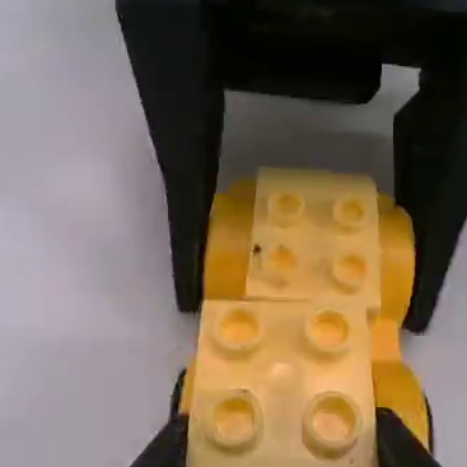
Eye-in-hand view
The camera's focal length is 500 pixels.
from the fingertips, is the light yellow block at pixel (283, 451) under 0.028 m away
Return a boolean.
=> true
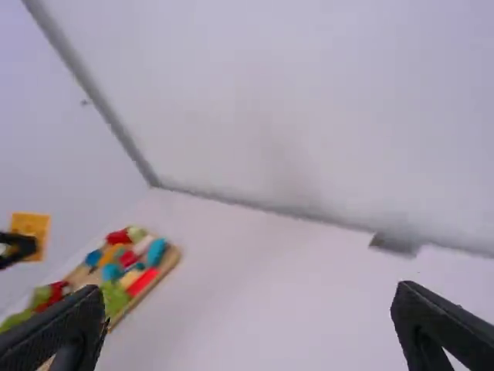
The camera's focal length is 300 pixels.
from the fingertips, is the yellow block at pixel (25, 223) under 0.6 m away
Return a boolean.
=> true
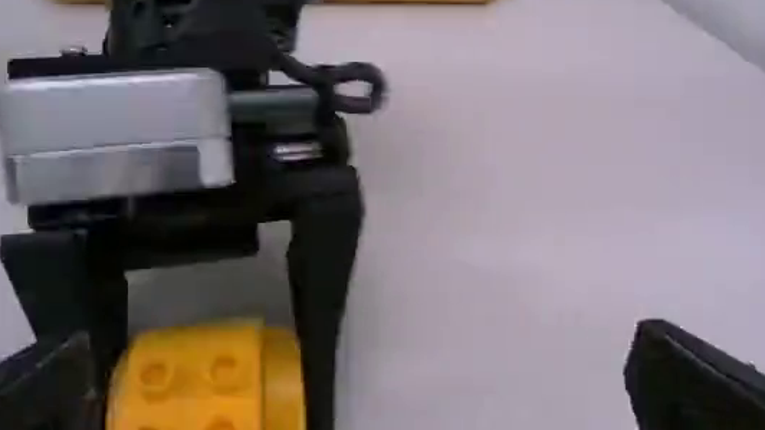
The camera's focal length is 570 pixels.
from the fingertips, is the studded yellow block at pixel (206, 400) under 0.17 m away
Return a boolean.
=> true
